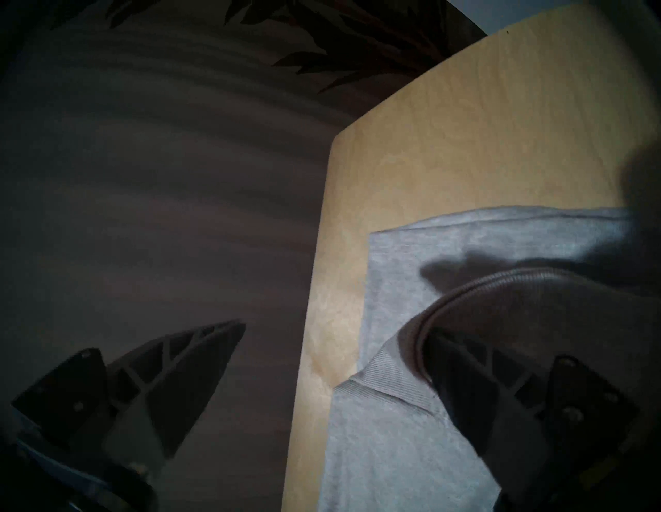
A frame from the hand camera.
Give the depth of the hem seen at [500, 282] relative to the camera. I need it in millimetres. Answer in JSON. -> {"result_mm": 105}
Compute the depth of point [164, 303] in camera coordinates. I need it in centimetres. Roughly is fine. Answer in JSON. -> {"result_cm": 70}
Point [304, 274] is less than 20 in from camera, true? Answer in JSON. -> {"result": false}
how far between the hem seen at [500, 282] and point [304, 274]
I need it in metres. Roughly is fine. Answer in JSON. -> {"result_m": 0.80}
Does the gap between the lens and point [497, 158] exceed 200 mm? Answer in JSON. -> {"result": false}
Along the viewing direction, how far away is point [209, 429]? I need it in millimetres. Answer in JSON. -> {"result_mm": 779}
